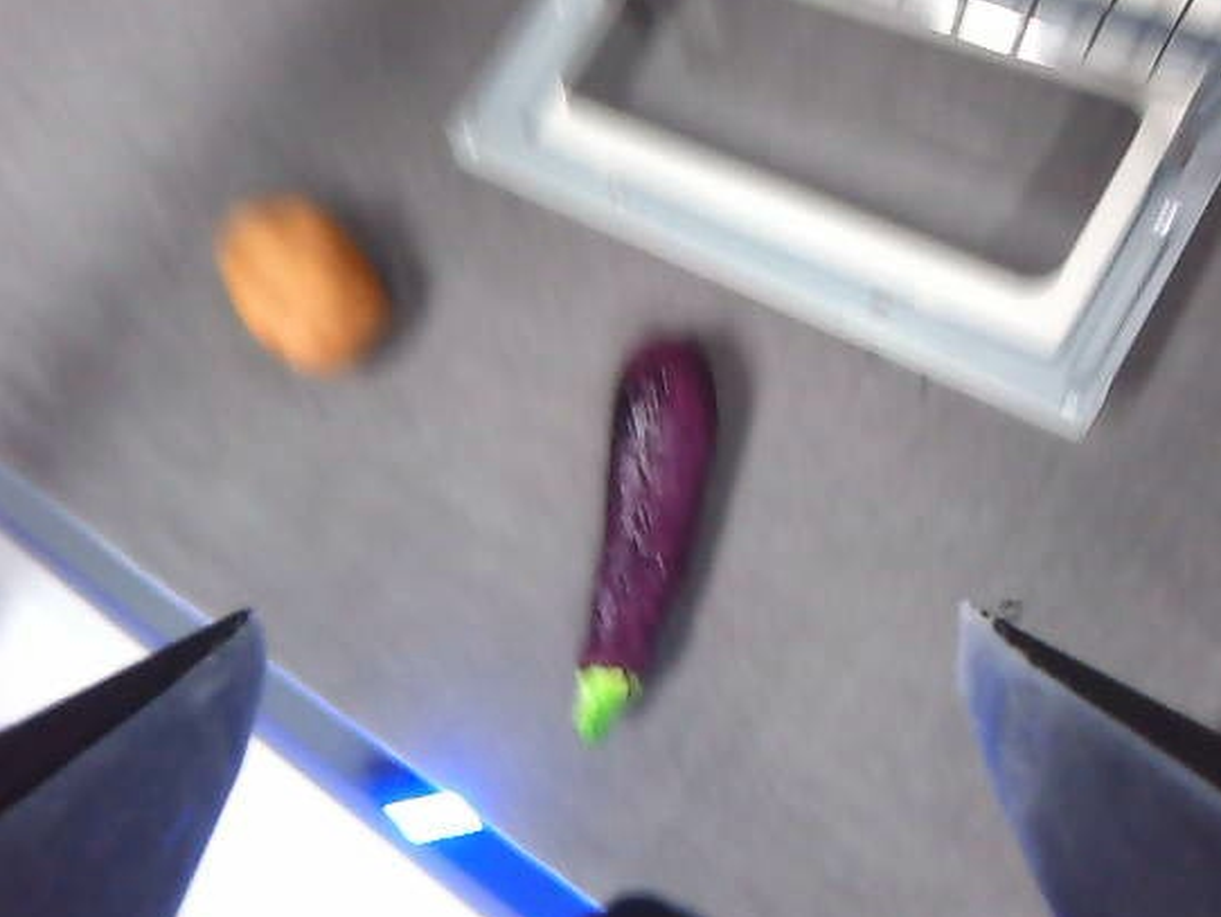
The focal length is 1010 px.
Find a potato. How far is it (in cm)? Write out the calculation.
Pixel: (305, 291)
Edges: (250, 331), (345, 235)
Size in the image = √((345 − 250)² + (331 − 235)²) = 135 px
True size ≈ 6.1 cm
Depth = focal length × true size / size in the image = 1010 × 6.1 / 135 = 45.6 cm
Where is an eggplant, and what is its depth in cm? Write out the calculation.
Pixel: (665, 404)
Edges: (625, 709), (676, 338)
Size in the image = √((676 − 625)² + (709 − 338)²) = 374 px
True size ≈ 15.5 cm
Depth = focal length × true size / size in the image = 1010 × 15.5 / 374 = 41.9 cm
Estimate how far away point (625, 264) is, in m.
0.47
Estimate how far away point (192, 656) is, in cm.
11.1
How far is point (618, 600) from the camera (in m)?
0.41
